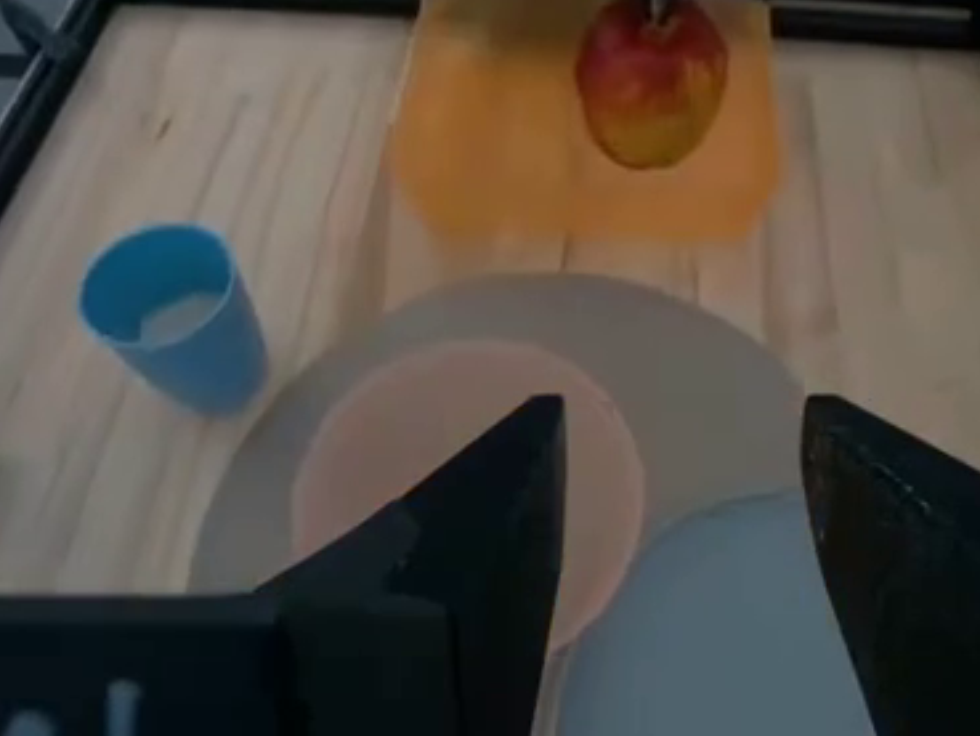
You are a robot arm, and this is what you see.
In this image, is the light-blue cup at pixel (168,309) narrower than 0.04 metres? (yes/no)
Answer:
no
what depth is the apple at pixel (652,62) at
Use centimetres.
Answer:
The camera is 44.9 centimetres from the apple at pixel (652,62).
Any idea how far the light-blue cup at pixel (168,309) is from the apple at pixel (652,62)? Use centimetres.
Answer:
Roughly 30.7 centimetres in a straight line.
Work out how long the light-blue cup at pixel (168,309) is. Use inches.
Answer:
4.4 inches, roughly.
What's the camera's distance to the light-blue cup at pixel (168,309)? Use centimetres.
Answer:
About 49.0 centimetres.
